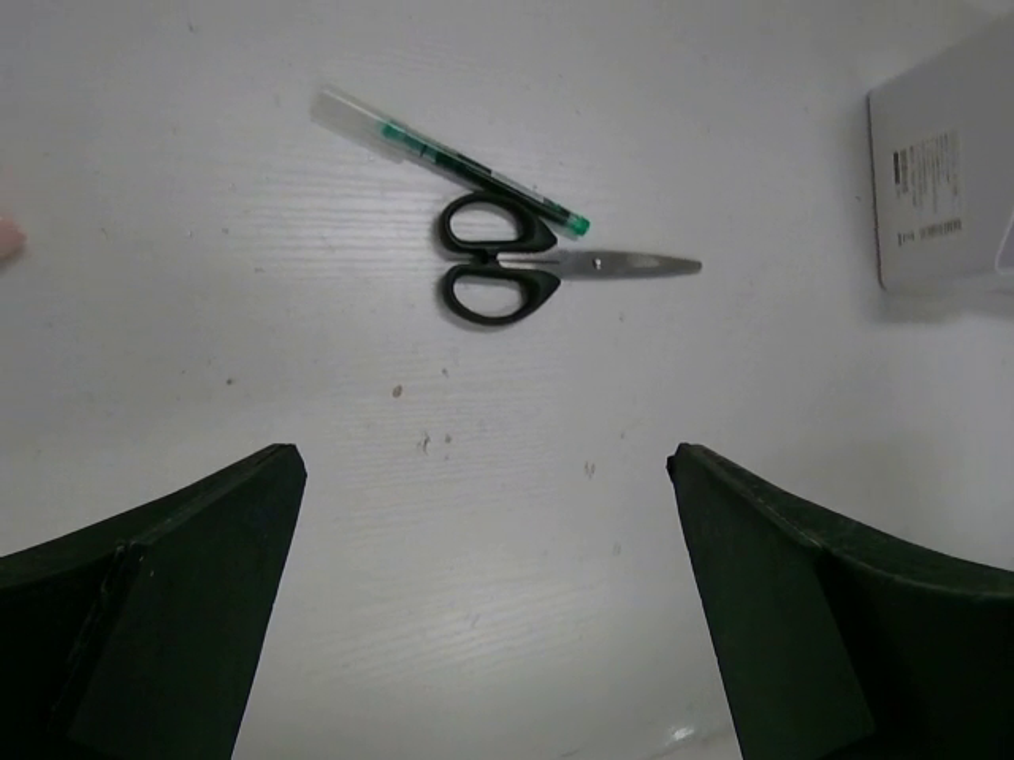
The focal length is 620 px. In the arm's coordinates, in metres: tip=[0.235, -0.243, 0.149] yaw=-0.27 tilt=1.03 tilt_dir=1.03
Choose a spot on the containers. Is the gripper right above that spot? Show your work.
Containers: at (951, 173)
Where the gripper would land: (370, 449)
Offset right in the image ≈ 0.337 m
Offset up in the image ≈ 0.163 m
Image right, in the arm's axes = (cos(yaw), sin(yaw)) = (cos(-0.27), sin(-0.27)) = (0.964, -0.267)
Image up, in the arm's axes = (-sin(yaw), cos(yaw)) = (0.267, 0.964)
Move = offset right · image right + offset up · image up = 0.337 · (0.964, -0.267) + 0.163 · (0.267, 0.964) = (0.368, 0.067) m
Goal = tip + move = (0.235, -0.243) + (0.368, 0.067) = (0.603, -0.176) m
Distance to move = √(0.368² + 0.067²) = 0.374 m
Lined up (within 0.02 m)? 0.374 ≥ 0.02, so no
